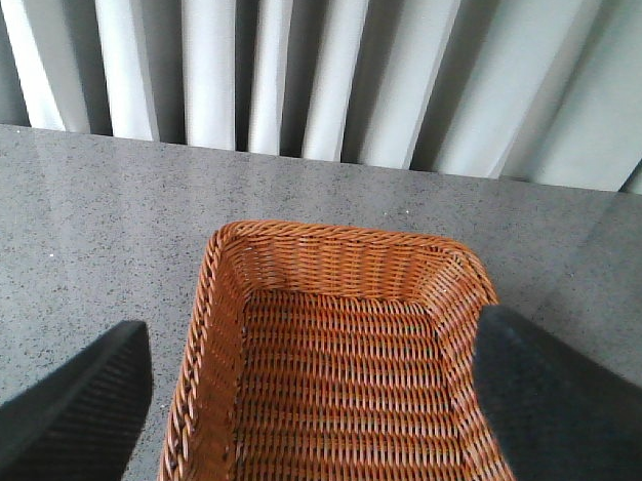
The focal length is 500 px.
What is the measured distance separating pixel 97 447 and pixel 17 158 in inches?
22.94

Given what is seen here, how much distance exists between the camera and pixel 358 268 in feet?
1.527

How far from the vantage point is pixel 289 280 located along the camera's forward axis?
46.6 centimetres

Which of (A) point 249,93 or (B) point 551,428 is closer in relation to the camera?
(B) point 551,428

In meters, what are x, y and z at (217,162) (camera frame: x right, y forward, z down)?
(-0.126, 0.615, -0.096)

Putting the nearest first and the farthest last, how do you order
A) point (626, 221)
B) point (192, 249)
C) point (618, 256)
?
point (192, 249) < point (618, 256) < point (626, 221)

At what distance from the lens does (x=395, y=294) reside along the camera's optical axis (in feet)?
1.565

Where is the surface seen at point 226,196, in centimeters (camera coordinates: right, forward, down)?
(-10.8, 57.2, -5.0)

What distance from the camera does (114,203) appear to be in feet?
1.754

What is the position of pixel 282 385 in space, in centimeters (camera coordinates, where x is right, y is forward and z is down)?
(-3.0, 40.1, 11.3)

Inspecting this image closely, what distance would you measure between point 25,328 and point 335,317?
25.5 centimetres

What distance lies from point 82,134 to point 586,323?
0.601 metres

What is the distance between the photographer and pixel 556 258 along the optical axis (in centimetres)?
57.6

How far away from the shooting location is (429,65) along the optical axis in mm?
553

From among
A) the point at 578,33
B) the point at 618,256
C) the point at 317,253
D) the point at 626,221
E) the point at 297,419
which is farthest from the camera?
the point at 626,221

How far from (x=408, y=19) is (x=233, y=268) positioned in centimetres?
32.1

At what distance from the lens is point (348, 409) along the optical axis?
0.391m

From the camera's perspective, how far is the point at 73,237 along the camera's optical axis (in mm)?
493

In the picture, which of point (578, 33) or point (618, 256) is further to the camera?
point (618, 256)

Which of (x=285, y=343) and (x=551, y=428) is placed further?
(x=285, y=343)

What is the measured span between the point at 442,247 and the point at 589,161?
0.335 meters

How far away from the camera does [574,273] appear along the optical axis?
56.2 cm

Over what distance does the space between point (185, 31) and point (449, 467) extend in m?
0.492
